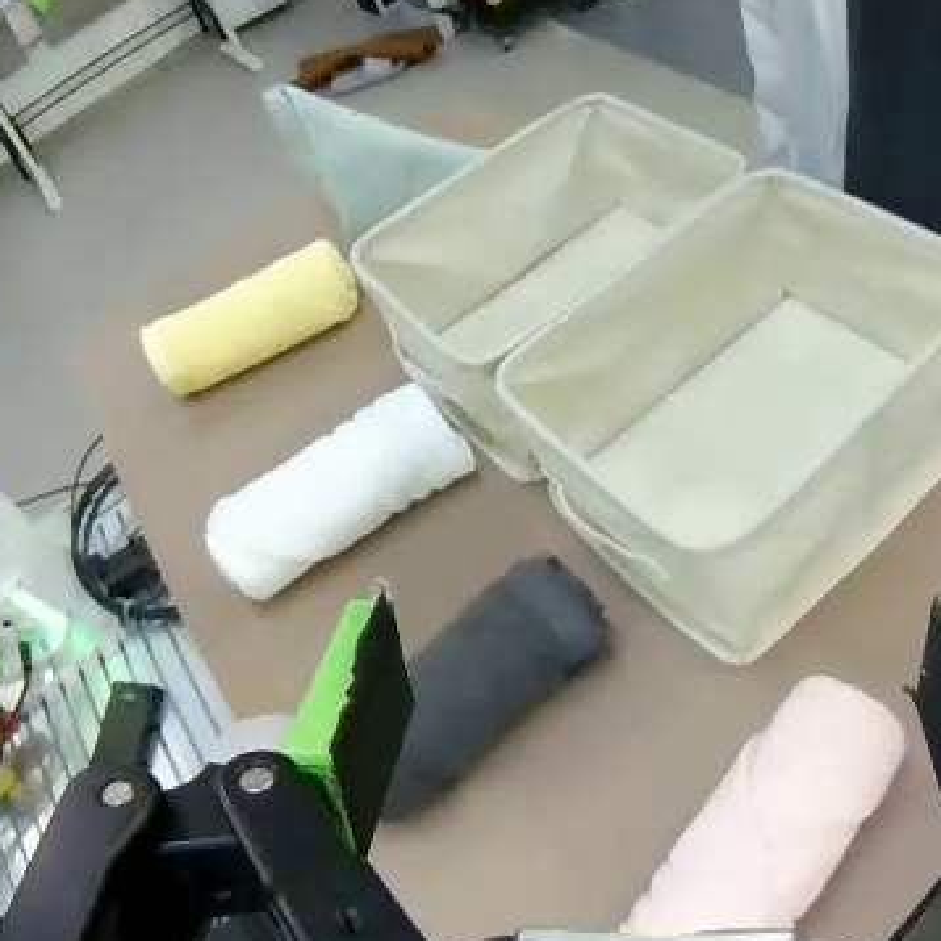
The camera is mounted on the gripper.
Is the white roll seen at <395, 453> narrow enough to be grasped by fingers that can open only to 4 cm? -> no
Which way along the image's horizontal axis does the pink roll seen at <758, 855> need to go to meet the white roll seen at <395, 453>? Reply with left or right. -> left
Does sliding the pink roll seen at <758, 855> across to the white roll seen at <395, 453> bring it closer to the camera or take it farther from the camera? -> farther
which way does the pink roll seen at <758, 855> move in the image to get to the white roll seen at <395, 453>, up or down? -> up
